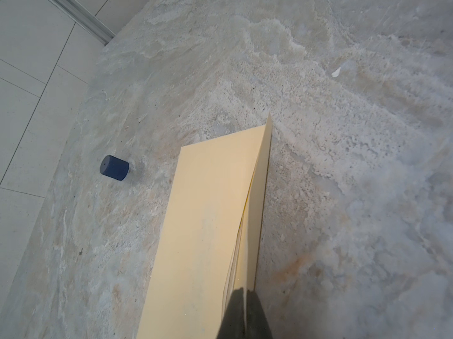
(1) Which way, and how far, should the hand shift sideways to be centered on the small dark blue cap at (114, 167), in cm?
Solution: 15.8 centimeters to the left
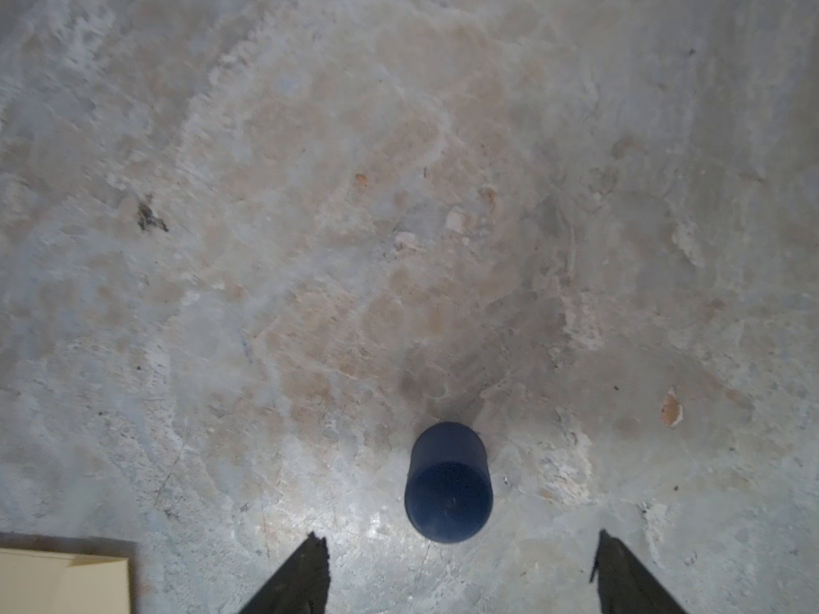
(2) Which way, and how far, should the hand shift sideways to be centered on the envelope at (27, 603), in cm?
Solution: 14.8 centimeters to the left
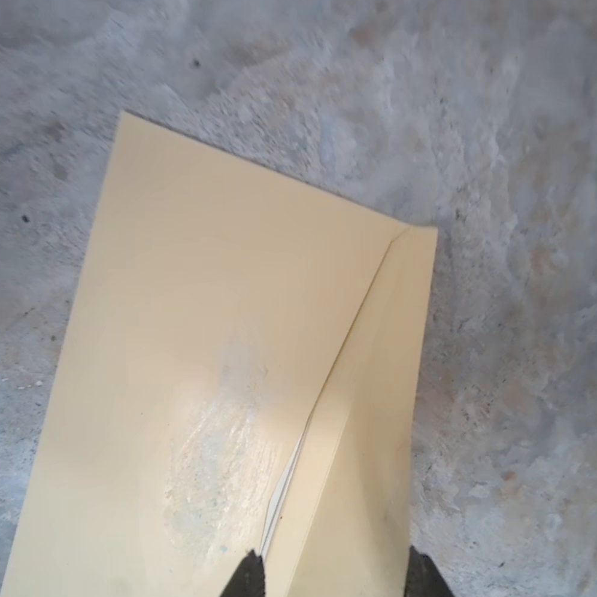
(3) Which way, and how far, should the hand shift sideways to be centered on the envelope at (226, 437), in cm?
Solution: 4.1 centimeters to the left
